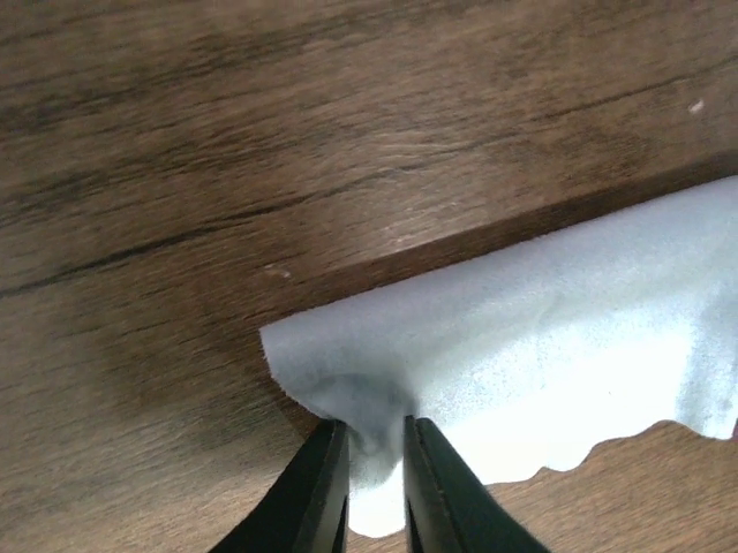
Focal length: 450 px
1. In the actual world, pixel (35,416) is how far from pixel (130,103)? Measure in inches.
About 2.2 inches
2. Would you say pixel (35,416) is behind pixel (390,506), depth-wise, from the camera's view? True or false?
False
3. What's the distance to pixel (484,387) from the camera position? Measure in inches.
About 3.7 inches
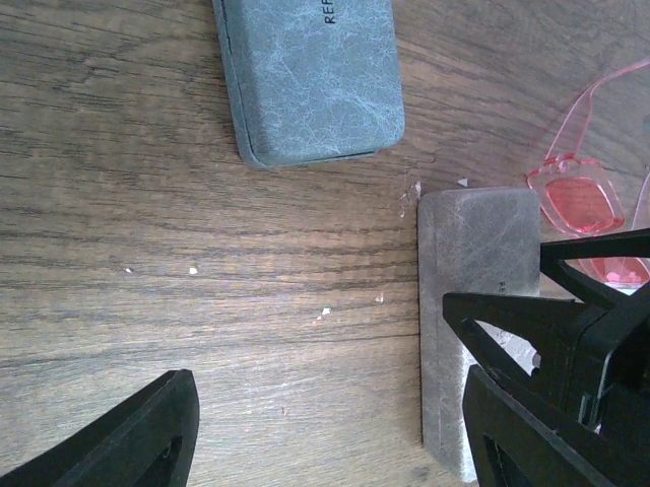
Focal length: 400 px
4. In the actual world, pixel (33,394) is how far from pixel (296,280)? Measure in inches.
About 4.3 inches
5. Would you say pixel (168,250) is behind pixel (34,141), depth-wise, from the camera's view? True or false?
True
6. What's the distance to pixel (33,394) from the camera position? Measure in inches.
About 5.6 inches
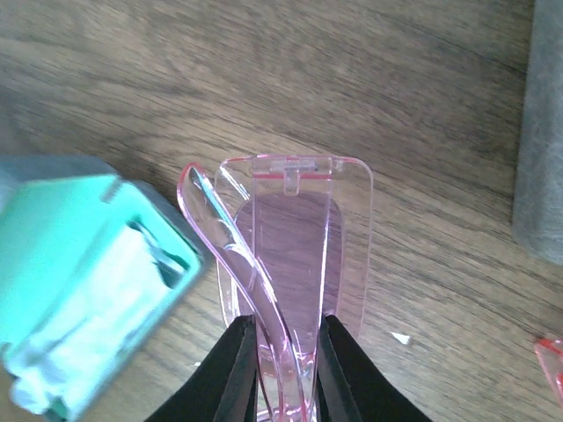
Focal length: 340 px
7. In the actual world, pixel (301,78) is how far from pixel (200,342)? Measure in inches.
About 6.2 inches
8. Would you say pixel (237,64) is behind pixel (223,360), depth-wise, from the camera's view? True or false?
True
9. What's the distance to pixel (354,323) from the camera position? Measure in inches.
About 6.9 inches
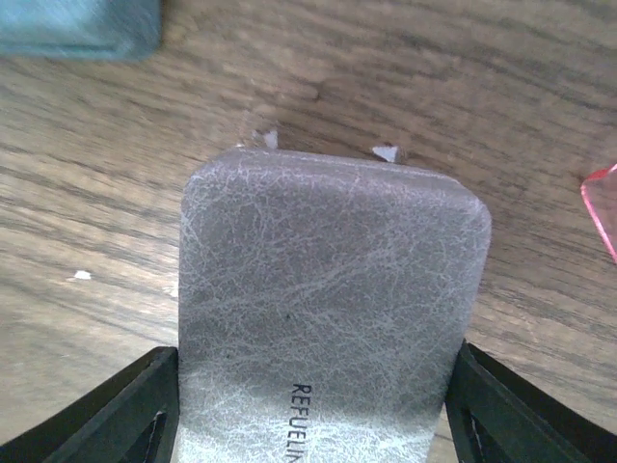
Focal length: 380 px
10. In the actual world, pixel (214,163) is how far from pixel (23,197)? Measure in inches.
About 4.0 inches
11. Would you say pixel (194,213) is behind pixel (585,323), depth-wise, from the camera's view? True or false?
False
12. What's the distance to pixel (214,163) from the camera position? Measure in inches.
About 2.9 inches
